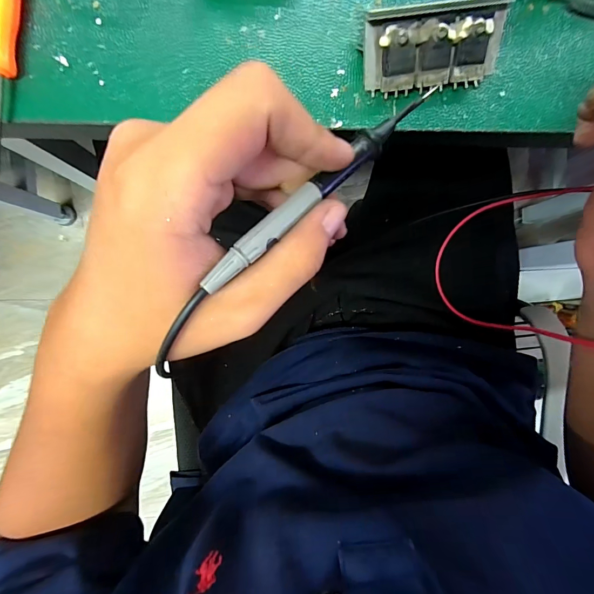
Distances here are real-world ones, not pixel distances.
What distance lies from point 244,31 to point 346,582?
0.288 meters

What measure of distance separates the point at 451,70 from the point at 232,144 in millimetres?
144

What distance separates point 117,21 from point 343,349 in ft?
0.903

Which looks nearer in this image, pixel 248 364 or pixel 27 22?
pixel 27 22

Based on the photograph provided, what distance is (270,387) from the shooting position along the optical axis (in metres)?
0.347

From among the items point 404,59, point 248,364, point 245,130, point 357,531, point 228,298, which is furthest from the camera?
point 248,364

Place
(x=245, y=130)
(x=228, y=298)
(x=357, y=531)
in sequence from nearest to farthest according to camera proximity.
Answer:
(x=245, y=130), (x=228, y=298), (x=357, y=531)

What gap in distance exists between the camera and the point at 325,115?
185 mm

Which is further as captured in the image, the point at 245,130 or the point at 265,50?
the point at 265,50

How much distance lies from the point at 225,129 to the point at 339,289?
30.7 centimetres

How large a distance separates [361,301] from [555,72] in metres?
0.249

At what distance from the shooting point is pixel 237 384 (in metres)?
0.370

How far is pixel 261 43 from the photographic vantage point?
18.5cm

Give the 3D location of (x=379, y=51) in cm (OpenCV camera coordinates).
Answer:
(4.1, -11.9, 17.0)

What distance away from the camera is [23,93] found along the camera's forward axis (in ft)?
0.605

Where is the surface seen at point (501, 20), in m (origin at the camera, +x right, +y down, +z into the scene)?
(0.100, -0.133, 0.166)

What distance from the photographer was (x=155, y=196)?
0.321 feet

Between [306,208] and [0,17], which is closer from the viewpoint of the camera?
[306,208]

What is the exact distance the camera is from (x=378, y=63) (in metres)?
0.173

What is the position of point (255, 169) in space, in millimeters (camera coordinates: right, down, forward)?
(-14, -43, 121)

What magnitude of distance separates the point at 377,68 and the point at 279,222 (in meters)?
0.111

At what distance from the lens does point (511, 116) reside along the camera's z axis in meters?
0.186

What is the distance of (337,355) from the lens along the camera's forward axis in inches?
12.95
